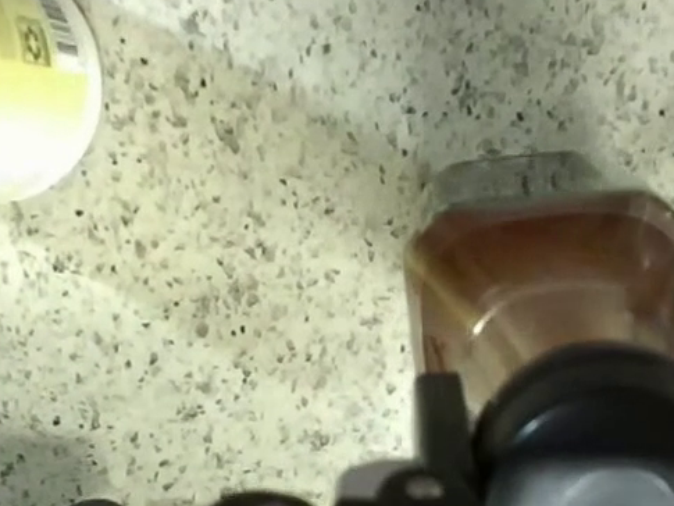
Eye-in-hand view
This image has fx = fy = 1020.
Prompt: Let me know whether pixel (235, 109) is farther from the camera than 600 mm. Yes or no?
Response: no

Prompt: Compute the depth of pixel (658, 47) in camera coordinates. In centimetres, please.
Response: about 34.3 cm

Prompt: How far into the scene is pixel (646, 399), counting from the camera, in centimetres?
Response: about 13.9 cm

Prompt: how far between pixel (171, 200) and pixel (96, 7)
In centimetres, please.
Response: about 6.9 cm

